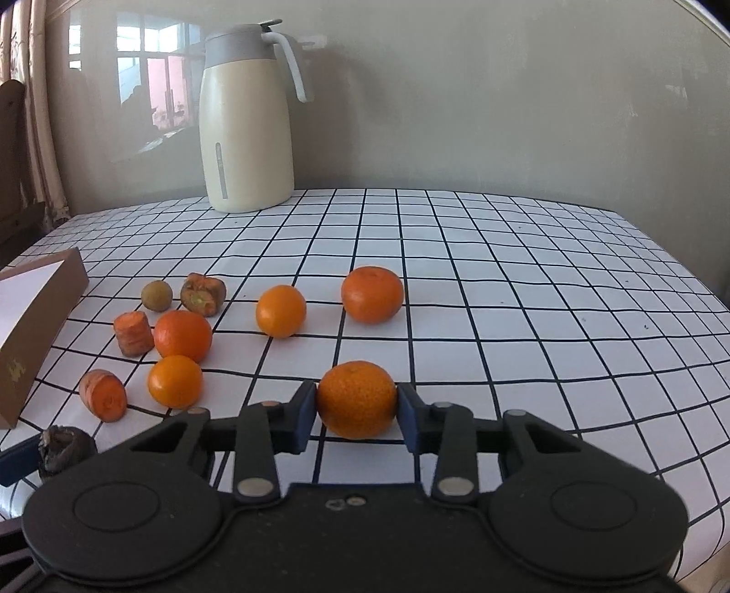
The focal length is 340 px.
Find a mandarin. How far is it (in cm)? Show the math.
Pixel: (282, 305)
Edge pixels: (278, 338), (283, 284)
Span in pixels = sqrt((283 - 278)**2 + (338 - 284)**2) = 54 px
True span ~ 3.6 cm
Distance = focal length * true span / span in pixels = 340 * 3.6 / 54 = 22.7 cm
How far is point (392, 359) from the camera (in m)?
0.21
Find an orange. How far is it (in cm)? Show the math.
Pixel: (356, 394)
Edge pixels: (356, 361), (356, 439)
Span in pixels = 439 - 361 = 78 px
True span ~ 3.2 cm
Distance = focal length * true span / span in pixels = 340 * 3.2 / 78 = 13.9 cm
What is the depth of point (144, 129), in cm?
49.5
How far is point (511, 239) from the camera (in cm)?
36.5
